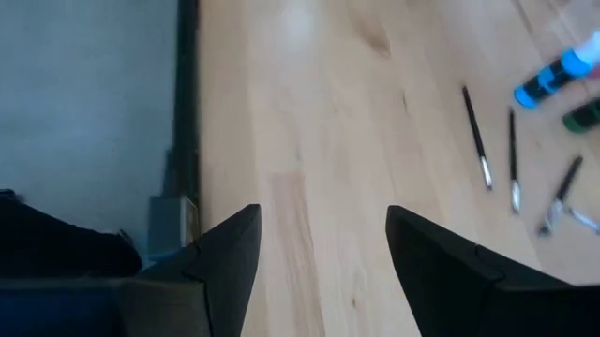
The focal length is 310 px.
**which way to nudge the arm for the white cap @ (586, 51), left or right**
Pretty sure it's right.

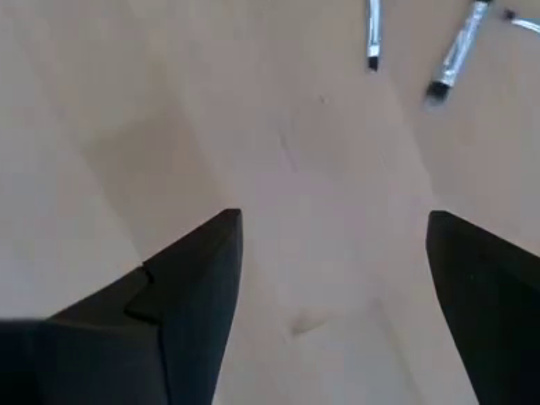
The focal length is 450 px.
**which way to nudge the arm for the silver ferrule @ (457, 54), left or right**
Pretty sure it's right.

